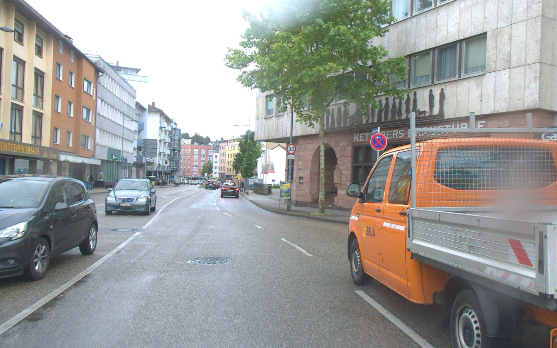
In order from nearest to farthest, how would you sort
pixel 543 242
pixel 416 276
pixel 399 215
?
pixel 543 242 → pixel 416 276 → pixel 399 215

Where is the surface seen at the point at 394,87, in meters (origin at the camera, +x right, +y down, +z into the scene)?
(5.22, -3.70, 22.43)

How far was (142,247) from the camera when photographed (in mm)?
10670

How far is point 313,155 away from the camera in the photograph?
105 ft

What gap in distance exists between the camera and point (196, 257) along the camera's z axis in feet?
31.0

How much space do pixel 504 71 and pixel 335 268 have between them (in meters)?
14.2

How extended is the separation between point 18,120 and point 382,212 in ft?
125

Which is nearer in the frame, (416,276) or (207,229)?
(416,276)

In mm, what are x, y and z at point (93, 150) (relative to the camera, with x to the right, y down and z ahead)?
(-21033, -2573, 56785)

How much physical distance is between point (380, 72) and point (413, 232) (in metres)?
17.5

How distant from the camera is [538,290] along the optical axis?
2729mm

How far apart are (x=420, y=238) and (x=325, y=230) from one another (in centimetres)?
996

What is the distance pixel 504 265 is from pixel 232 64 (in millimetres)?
21788

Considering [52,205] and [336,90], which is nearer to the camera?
[52,205]

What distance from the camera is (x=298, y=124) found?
1300 inches

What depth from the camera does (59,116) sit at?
4506 cm

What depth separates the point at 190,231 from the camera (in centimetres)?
1431

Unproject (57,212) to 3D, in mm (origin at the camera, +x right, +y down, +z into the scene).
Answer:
(-3479, 576, 7871)

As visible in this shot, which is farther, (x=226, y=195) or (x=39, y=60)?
(x=226, y=195)

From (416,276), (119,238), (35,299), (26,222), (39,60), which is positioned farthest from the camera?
(39,60)

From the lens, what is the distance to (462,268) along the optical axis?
4013 millimetres

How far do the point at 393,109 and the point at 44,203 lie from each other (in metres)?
19.2

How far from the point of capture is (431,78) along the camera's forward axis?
2273cm
